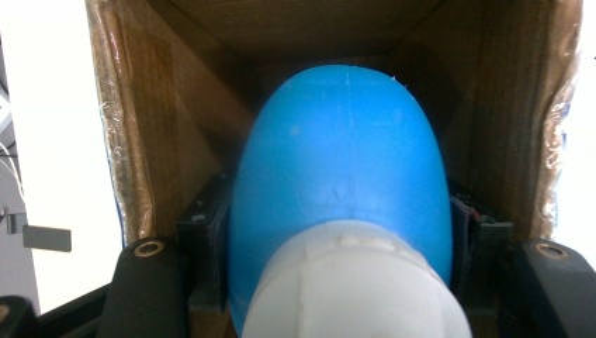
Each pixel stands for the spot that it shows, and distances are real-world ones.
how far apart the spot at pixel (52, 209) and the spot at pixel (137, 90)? 0.276 meters
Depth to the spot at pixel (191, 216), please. 0.073 meters
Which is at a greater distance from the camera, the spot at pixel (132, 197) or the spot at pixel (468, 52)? The spot at pixel (468, 52)
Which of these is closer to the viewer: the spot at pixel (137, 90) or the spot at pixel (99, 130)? The spot at pixel (137, 90)
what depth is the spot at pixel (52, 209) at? 0.275 meters
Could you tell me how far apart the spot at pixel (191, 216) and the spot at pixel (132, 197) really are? 0.018 meters
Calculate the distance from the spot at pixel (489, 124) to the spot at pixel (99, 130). 0.286 meters
